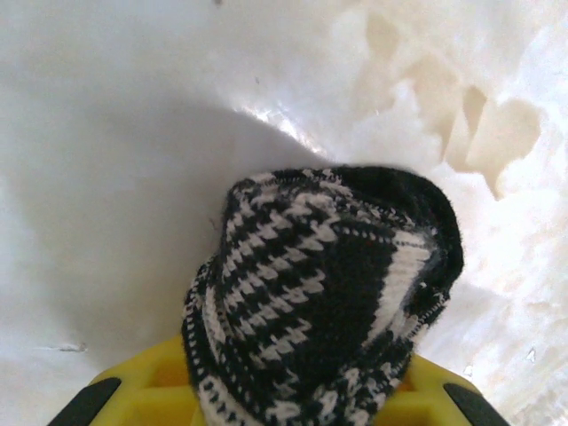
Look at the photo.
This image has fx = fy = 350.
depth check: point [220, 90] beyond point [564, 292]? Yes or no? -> no
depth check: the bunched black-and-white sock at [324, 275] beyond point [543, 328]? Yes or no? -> no
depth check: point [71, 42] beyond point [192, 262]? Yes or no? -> no
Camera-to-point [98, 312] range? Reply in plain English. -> Depth: 7.6 centimeters.
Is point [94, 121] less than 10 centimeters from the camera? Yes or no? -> yes
